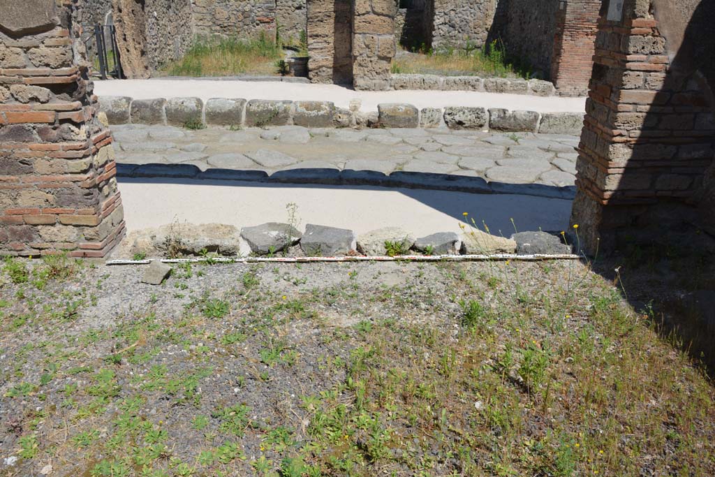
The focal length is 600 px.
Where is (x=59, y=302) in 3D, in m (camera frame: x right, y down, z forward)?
(-1.84, 0.39, 3.71)

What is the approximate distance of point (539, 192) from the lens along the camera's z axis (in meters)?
5.90

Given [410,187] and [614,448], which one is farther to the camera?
[410,187]

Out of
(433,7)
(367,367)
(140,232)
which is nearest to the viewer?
(367,367)

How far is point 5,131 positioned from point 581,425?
12.4 ft

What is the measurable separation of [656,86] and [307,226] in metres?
2.63

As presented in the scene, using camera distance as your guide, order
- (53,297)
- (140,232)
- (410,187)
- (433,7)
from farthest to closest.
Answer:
(433,7), (410,187), (140,232), (53,297)

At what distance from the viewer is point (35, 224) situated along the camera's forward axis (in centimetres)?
411

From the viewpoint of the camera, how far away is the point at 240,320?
355 cm

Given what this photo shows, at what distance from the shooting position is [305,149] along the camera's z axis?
750cm

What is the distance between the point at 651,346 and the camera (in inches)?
134

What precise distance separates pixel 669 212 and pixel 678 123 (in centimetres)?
70

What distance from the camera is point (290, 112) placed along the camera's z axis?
8664 millimetres

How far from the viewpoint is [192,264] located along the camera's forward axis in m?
4.29

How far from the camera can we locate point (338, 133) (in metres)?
8.34

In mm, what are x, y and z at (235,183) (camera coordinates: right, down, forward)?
(-1200, -543, 5930)

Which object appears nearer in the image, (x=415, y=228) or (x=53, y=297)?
(x=53, y=297)

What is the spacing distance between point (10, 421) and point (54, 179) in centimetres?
176

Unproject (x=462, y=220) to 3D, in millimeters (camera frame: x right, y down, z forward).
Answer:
(889, -154, 5094)

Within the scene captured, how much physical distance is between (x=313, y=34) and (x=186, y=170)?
20.7 feet

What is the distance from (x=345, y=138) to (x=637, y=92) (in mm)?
4630

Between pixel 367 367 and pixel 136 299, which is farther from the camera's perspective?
pixel 136 299

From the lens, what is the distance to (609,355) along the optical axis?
10.7 ft
